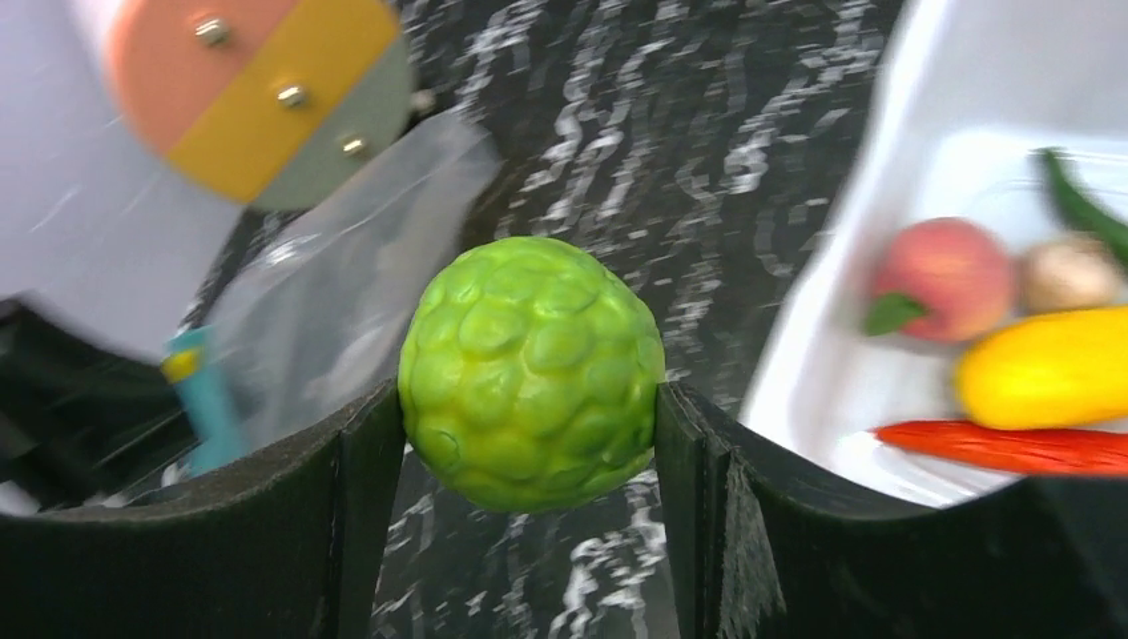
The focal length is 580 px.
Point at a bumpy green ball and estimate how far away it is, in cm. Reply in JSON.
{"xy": [530, 360], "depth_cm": 12.3}
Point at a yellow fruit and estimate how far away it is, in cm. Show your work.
Position in the image: (1043, 373)
Opposite edges: (1038, 316), (1050, 427)
Size in the image = sqrt((1050 - 1038)^2 + (427 - 316)^2) = 112 px
Real size ≈ 5.8 cm
Depth = focal length * real size / size in the image = 580 * 5.8 / 112 = 30.0 cm
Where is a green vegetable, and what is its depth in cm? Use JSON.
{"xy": [1083, 213], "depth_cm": 33.4}
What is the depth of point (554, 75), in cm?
56.0
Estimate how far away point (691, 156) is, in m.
0.472
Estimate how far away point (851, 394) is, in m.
0.365
